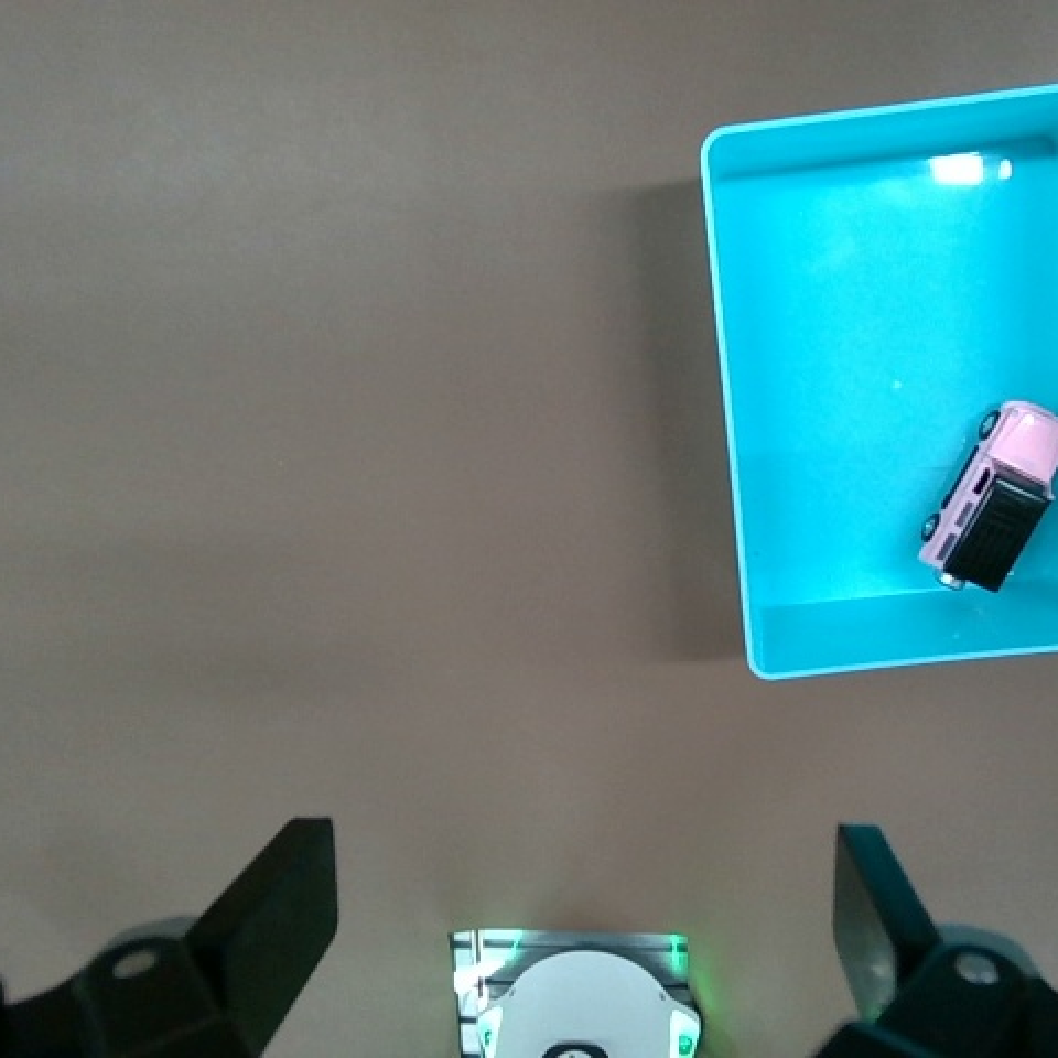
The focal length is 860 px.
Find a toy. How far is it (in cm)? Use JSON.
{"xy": [979, 530], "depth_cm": 49.9}
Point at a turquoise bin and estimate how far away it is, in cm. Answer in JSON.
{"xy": [935, 263], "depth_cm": 52.1}
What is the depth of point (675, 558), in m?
0.574
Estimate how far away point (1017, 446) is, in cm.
50.0
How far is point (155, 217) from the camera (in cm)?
52.6
